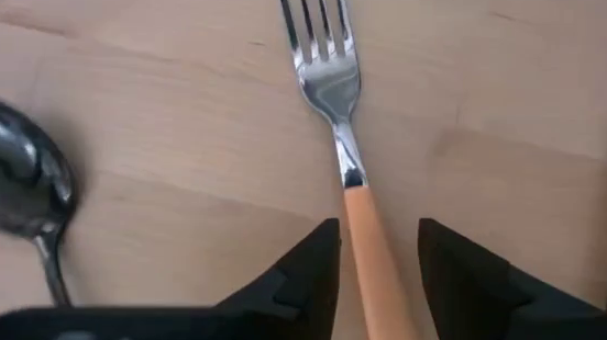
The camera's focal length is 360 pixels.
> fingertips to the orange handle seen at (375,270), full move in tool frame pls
0.1 cm left, then 1.7 cm down, then 1.0 cm forward
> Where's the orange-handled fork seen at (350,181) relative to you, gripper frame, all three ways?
0.9 cm left, then 1.0 cm up, then 2.5 cm forward
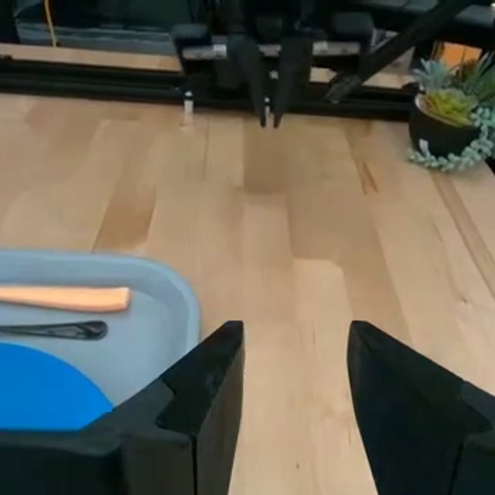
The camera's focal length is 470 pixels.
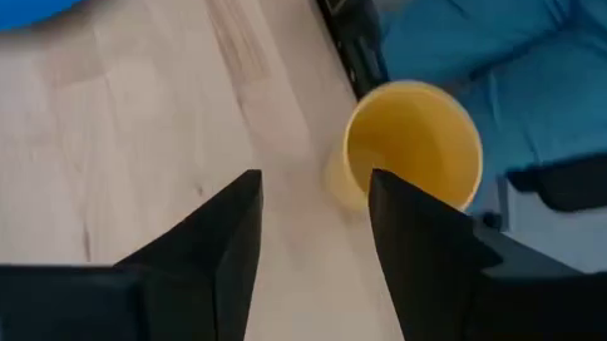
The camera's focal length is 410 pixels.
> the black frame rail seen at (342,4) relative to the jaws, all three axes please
4.3 cm right, then 3.2 cm up, then 25.1 cm forward
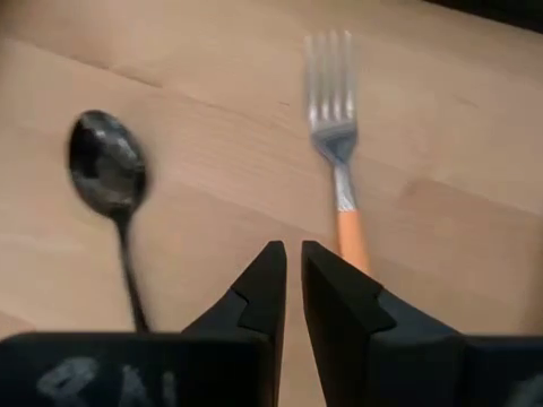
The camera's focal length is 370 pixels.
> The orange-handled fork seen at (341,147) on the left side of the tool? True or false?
false
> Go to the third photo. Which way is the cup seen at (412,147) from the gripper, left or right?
right
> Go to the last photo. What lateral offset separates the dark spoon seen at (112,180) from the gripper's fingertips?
8.1 cm left
